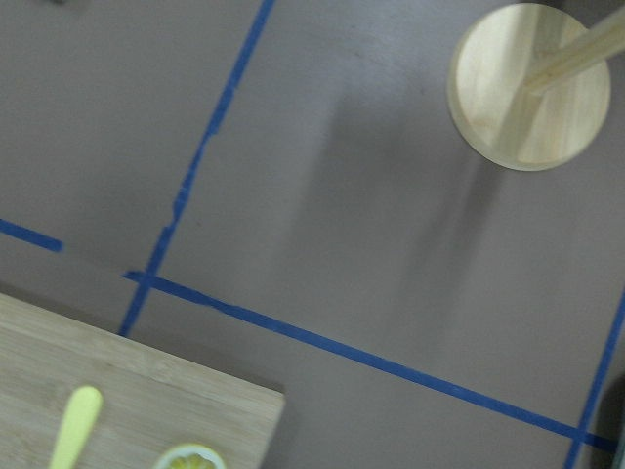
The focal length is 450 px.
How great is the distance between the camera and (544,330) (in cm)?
39.4

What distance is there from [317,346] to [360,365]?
40 millimetres

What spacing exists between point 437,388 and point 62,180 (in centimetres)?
35.2

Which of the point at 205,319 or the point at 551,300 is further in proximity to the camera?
the point at 551,300

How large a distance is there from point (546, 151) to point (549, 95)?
1.95 inches

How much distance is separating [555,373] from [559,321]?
4.5cm

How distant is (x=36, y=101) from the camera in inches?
14.17

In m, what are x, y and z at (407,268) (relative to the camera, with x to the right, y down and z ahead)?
(0.080, 0.030, 0.384)

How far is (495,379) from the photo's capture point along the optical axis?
388 mm

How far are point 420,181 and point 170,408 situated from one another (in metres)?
0.273

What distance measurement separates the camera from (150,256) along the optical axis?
36.3 cm

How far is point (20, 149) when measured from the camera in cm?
35.7

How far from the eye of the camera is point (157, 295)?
1.190ft

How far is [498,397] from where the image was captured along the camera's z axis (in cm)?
38.8

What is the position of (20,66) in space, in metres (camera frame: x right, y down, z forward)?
(-0.235, -0.133, 0.360)

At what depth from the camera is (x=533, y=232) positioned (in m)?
0.397

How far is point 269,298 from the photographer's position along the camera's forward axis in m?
0.371

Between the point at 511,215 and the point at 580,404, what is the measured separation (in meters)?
0.176

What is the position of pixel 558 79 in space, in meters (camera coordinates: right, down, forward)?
(0.195, -0.123, 0.360)

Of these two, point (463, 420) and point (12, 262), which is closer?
point (12, 262)

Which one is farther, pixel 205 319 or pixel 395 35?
pixel 395 35
